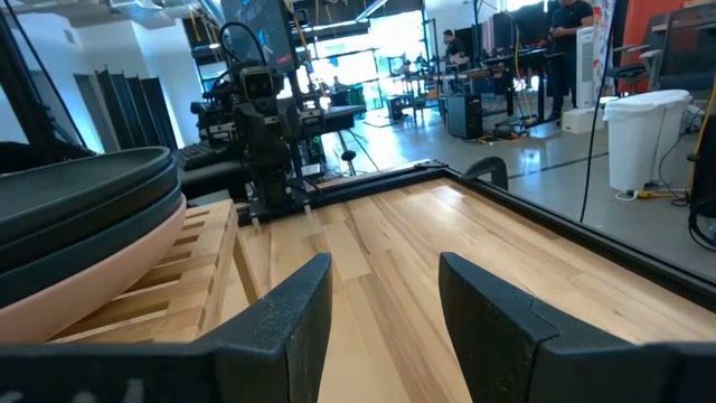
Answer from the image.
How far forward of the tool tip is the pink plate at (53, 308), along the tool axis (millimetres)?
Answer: 10
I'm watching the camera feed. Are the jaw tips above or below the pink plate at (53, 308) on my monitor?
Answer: above
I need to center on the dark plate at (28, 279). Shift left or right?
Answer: left
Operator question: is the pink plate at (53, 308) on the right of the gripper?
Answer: no
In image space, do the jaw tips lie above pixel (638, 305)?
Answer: yes
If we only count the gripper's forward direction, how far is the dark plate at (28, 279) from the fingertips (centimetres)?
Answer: 0.6
